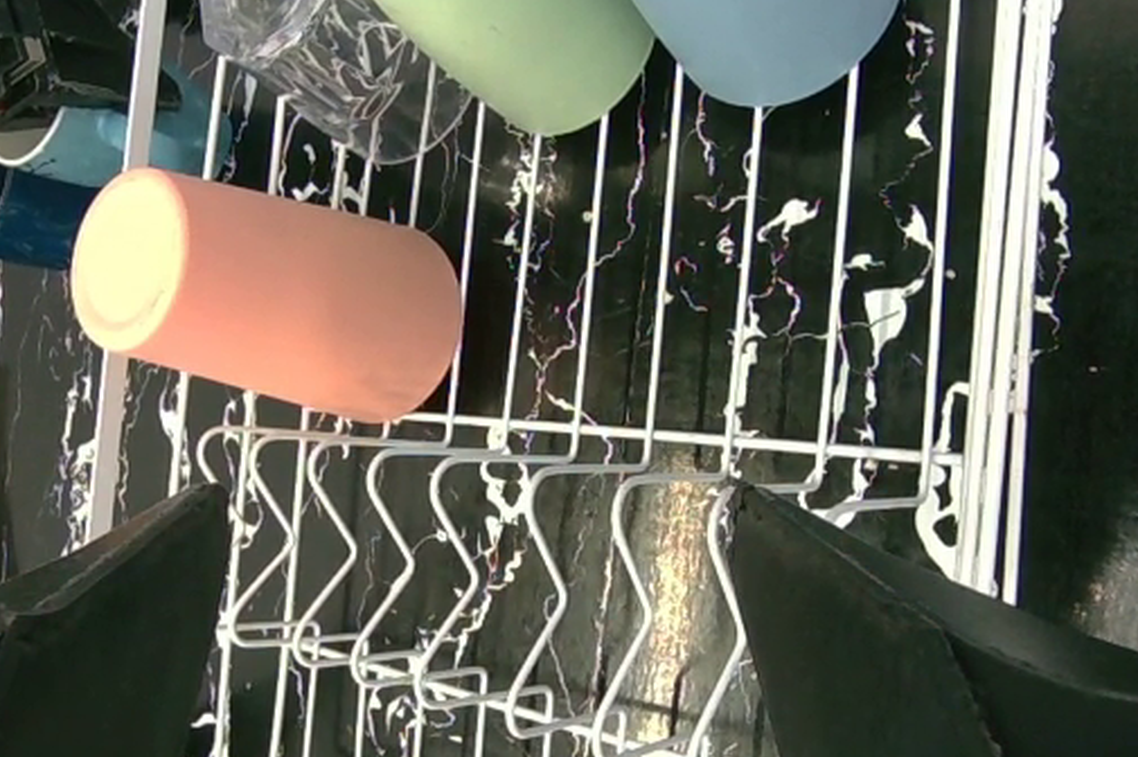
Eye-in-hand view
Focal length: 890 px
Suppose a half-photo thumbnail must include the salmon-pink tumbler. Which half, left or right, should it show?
Left

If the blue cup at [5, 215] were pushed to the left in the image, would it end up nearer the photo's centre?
No

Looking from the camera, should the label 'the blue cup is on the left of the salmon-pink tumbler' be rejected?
No

